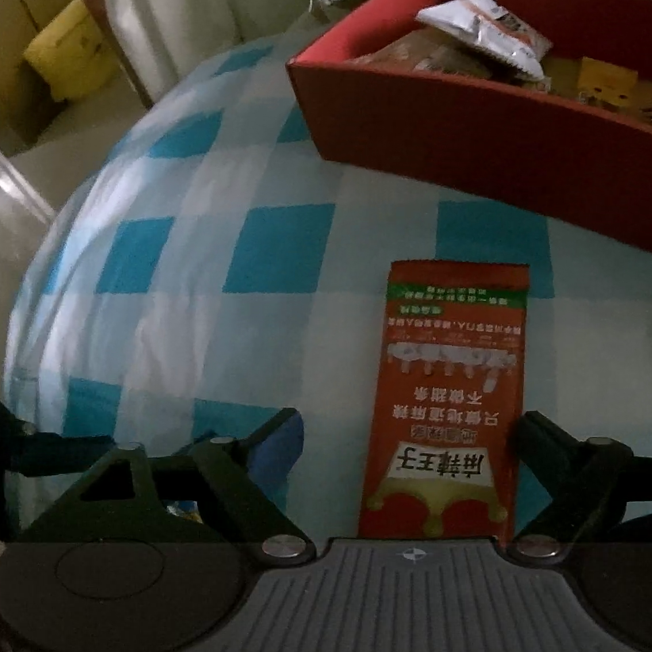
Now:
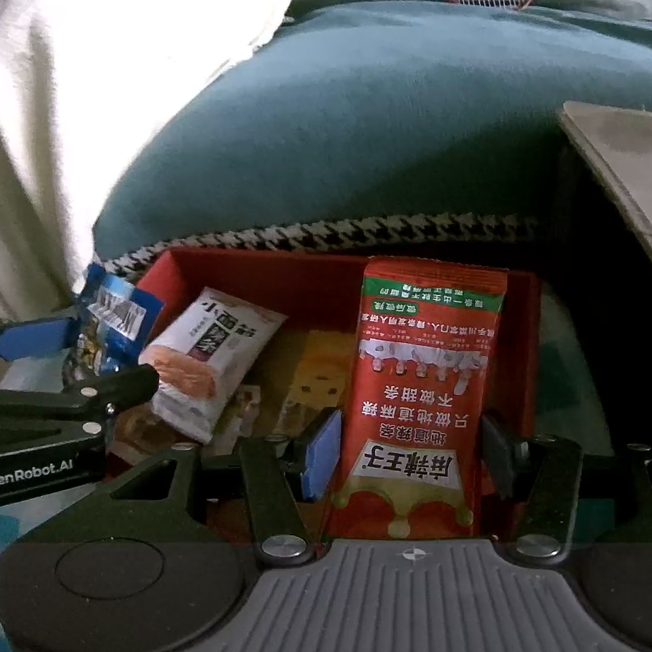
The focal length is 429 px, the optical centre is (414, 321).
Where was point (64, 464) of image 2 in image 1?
on the gripper
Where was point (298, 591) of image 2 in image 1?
on the gripper
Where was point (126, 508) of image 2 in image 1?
on the gripper
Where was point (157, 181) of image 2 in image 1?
out of view
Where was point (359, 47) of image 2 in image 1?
out of view
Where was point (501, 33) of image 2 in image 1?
out of view
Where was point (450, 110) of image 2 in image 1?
out of view
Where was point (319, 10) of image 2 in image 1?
out of view
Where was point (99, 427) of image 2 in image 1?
on the gripper
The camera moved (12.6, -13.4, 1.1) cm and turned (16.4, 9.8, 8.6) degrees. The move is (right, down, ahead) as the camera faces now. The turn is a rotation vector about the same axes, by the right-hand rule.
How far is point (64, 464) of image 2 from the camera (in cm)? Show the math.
Same point in image 1: it moves with the camera, so can't triangulate
Depth by eye ≈ 8.8 cm
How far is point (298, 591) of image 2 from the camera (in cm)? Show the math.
Same point in image 1: it moves with the camera, so can't triangulate
Depth by eye ≈ 4.6 cm
